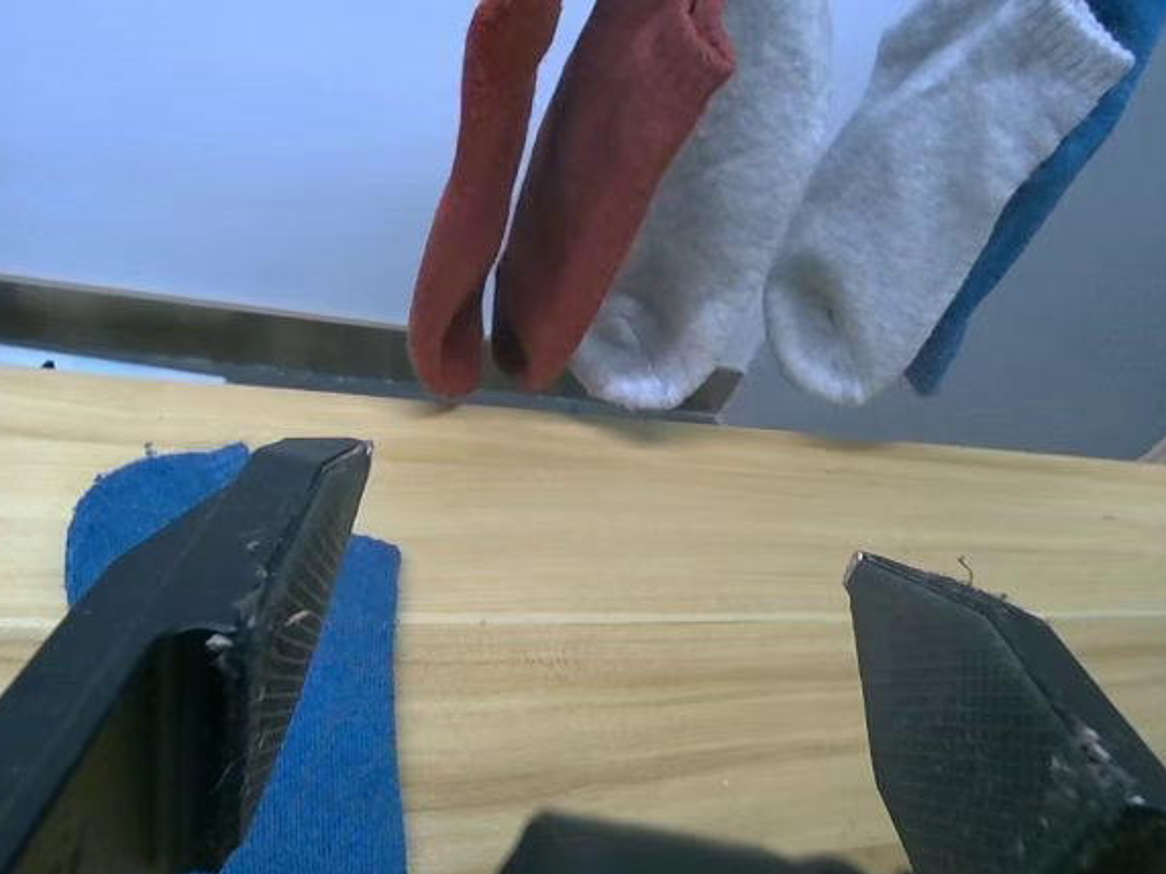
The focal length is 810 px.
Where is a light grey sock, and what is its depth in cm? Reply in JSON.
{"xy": [983, 82], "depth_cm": 32.1}
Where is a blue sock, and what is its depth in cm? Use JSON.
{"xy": [1001, 249], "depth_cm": 36.3}
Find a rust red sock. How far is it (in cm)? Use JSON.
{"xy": [512, 31], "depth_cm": 23.8}
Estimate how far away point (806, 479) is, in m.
0.419
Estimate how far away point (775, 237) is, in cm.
34.8
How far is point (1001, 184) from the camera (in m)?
0.335
